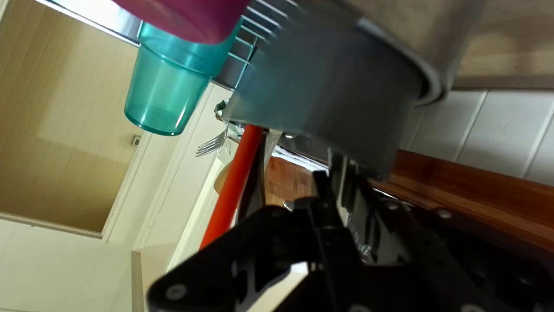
Out of point [525, 249] and point [11, 274], the one further from the camera is point [11, 274].
From the lens, point [129, 155] is about ten feet away.
In this image, the depth of point [9, 165] is roughly eight feet.
